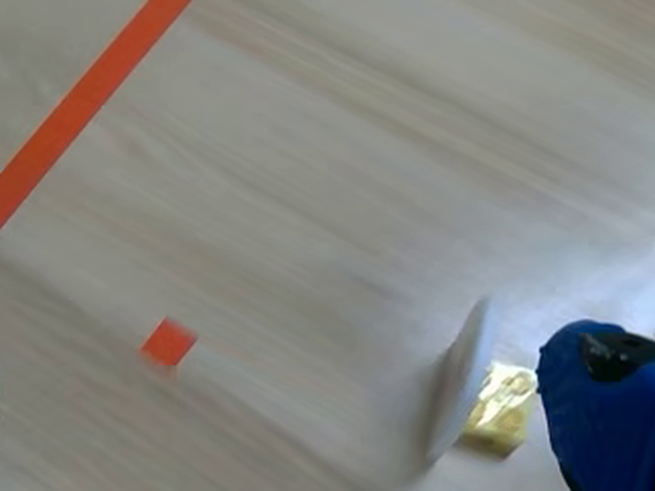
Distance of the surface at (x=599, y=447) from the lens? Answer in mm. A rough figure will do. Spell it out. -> one hundred five millimetres
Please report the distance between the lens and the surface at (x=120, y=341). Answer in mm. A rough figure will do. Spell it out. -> three hundred seventy-seven millimetres
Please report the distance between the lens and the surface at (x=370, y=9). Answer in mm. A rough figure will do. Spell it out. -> four hundred fifty-three millimetres
